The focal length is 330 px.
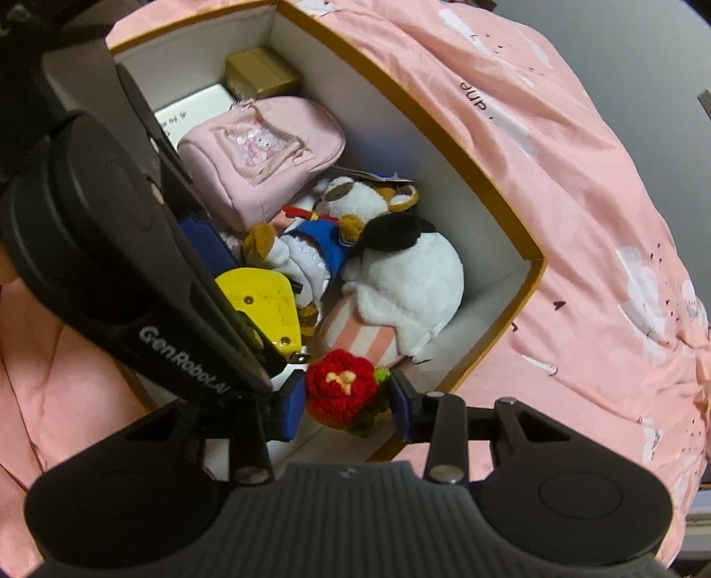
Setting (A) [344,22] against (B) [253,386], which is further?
(A) [344,22]

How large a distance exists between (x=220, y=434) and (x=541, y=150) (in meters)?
0.466

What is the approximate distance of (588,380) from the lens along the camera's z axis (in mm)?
295

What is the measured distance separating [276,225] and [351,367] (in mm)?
124

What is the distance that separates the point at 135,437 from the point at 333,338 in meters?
0.146

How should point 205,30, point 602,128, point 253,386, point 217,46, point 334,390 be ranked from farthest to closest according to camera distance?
1. point 602,128
2. point 217,46
3. point 205,30
4. point 334,390
5. point 253,386

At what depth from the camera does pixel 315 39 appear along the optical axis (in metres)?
0.196

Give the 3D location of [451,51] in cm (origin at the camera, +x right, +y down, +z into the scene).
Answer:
(14.1, -34.6, 35.7)

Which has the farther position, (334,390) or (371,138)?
(371,138)

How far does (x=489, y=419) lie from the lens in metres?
0.087

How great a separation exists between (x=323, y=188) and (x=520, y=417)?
0.203 metres

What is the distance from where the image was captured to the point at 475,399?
0.208 metres

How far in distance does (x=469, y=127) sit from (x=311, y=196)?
0.220m

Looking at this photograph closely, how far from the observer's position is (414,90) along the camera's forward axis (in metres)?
0.317

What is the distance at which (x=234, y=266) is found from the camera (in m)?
0.173

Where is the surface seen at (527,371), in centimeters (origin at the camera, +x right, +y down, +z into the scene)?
(14.9, 6.2, 24.9)

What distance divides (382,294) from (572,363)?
24.9 cm

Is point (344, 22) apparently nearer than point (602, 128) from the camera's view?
Yes

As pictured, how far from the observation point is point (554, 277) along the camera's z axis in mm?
309

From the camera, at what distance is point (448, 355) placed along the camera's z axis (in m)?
0.176

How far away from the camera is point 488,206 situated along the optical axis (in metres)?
0.190

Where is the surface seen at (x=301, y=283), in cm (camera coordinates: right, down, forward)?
(-2.9, -0.9, 19.7)

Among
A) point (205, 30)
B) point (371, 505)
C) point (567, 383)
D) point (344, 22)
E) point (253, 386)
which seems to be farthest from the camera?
point (344, 22)
